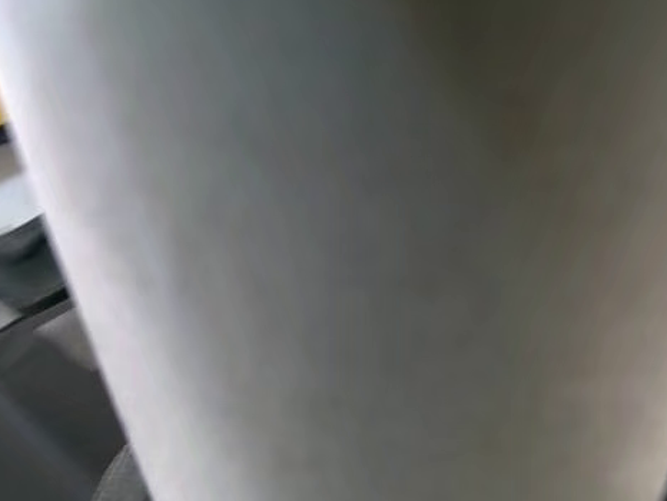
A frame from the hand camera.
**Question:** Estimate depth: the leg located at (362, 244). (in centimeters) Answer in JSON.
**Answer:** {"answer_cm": 4.9}

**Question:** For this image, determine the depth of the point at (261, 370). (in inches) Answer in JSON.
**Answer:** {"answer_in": 2.1}

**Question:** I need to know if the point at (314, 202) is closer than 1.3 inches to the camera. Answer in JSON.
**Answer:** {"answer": false}

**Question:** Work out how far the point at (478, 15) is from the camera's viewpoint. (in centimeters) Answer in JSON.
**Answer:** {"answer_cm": 4.2}

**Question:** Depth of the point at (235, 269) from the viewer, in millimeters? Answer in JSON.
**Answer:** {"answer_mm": 50}

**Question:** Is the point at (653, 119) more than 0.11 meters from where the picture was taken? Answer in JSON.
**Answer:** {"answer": false}

